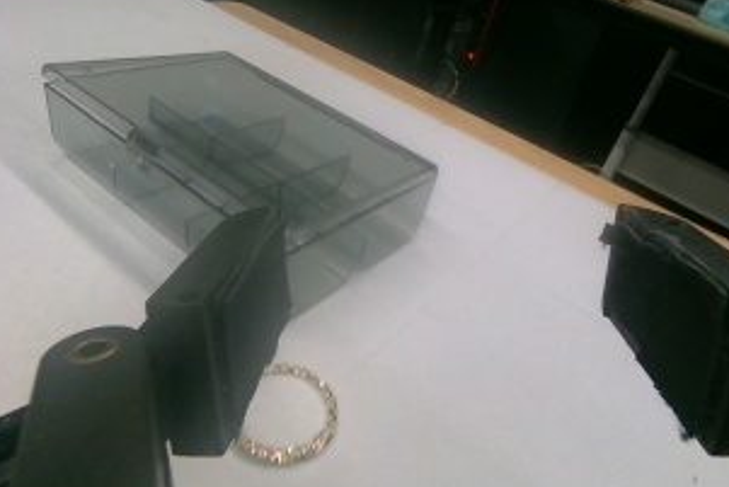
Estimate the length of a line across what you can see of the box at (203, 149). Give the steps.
True size ≈ 20.9 cm
Edges: (52, 65), (388, 253)
Size in pixels = √((388 - 52)² + (253 - 65)²) = 385 px
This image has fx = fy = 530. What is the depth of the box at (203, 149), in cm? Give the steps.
Depth = focal length × true size / size in pixels = 530 × 20.9 / 385 = 28.8 cm
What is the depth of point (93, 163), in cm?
28.1
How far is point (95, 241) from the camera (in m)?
0.255
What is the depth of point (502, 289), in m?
0.304
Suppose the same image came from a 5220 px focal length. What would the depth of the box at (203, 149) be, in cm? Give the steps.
Depth = focal length × true size / size in pixels = 5220 × 20.9 / 385 = 283.4 cm
